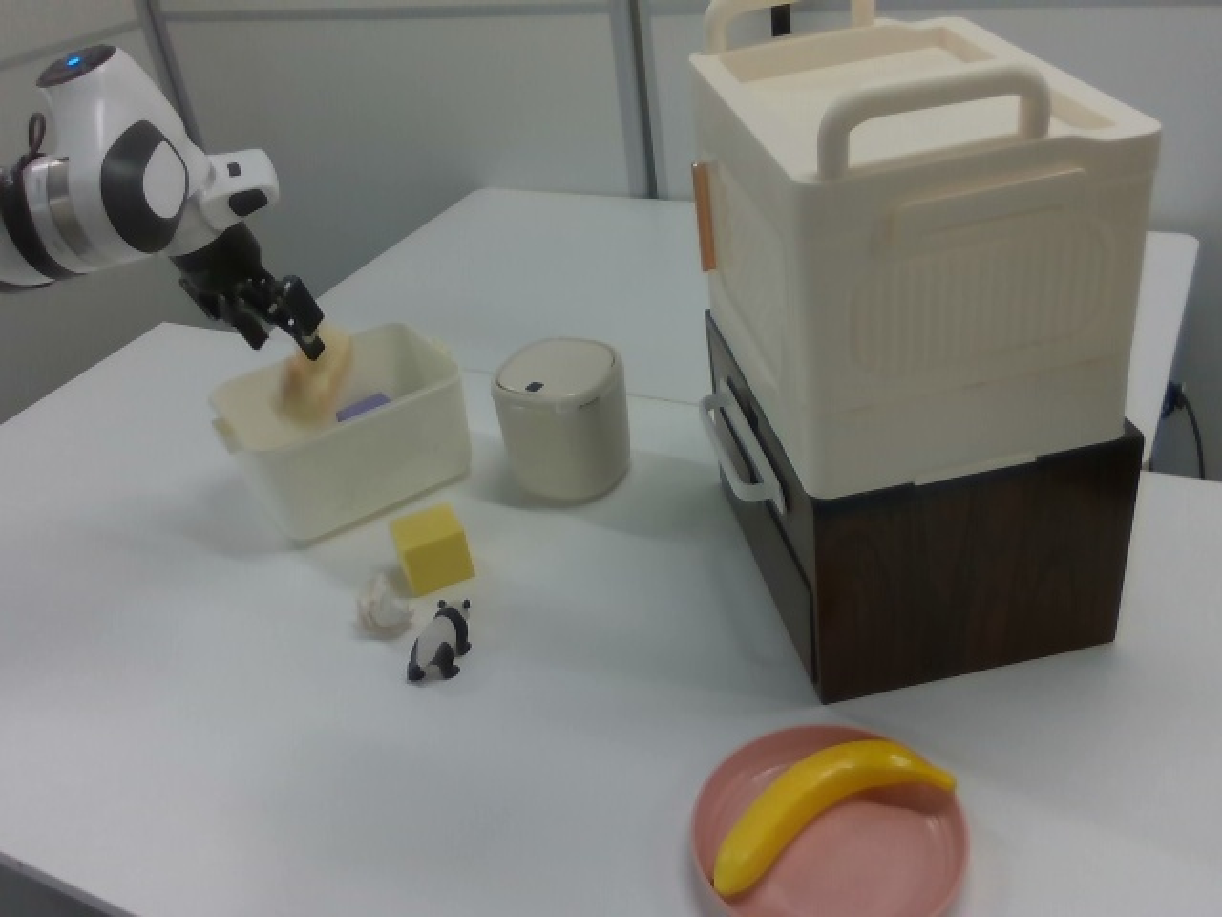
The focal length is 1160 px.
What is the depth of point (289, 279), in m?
1.105
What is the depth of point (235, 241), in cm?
107.3
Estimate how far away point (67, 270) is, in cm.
94.3
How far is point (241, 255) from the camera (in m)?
1.083
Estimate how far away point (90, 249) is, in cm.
92.1
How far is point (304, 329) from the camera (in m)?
1.135
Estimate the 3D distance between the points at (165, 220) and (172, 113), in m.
0.120
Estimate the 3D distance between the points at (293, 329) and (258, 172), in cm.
16.3
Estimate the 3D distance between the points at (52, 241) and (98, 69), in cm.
14.2
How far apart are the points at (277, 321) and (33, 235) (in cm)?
26.1
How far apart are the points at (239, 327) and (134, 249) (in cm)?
26.8
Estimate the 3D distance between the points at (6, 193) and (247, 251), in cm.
22.2
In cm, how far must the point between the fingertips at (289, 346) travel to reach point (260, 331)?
3.9
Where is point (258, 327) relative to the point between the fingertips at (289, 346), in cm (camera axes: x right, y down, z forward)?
-3.4, -2.1, 0.7
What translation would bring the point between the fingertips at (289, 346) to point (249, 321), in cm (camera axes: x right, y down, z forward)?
-4.0, -2.5, -0.6
